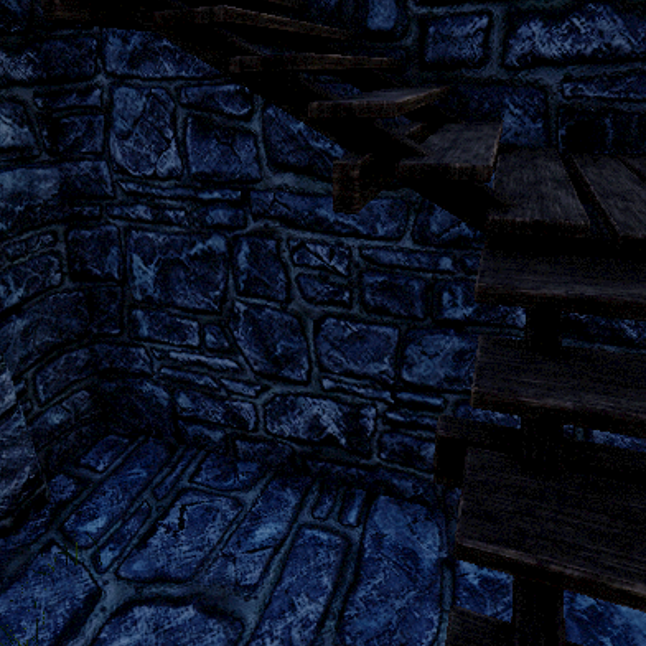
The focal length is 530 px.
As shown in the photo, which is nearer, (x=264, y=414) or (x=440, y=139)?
(x=440, y=139)

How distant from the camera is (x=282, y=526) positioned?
4934mm

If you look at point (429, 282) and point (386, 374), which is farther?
point (386, 374)

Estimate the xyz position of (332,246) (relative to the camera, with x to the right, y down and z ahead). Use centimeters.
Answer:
(7, -65, 430)

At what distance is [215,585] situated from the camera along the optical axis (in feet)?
14.5

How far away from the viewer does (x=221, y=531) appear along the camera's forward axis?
4887 mm

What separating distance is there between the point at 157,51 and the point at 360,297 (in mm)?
2646

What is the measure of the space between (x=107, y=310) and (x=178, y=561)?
7.99ft

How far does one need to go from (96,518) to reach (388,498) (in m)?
2.68

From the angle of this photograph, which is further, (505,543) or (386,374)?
(386,374)

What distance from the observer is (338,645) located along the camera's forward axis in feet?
13.2

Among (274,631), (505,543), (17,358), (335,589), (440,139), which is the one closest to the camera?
(505,543)

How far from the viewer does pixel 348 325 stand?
4.57 metres

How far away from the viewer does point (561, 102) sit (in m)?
3.33

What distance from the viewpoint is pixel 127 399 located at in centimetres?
587

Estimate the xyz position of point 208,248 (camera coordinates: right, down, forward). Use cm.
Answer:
(-105, -70, 470)

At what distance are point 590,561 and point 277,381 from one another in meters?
3.98

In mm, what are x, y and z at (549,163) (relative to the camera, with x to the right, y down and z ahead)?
(1239, -884, 2853)

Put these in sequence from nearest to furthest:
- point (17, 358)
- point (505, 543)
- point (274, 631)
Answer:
point (505, 543) < point (274, 631) < point (17, 358)

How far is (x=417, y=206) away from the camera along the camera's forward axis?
3.93 meters

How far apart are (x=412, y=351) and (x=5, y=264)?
360cm

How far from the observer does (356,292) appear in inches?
174

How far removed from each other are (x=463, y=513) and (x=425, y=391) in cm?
329
